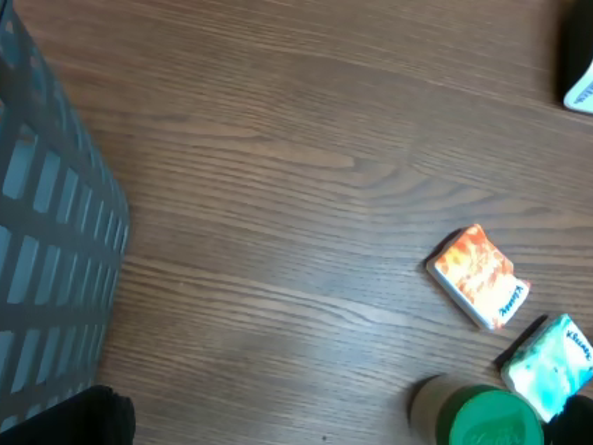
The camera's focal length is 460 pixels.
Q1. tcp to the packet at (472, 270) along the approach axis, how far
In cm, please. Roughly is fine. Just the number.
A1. 25

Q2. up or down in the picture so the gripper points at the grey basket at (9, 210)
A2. up

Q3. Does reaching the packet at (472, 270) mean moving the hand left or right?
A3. right

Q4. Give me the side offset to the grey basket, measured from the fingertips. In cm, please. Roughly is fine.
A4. left by 11

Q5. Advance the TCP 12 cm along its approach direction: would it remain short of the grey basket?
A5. Nope.

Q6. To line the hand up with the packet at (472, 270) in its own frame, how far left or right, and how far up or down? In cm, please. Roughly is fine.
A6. right by 11, down by 10

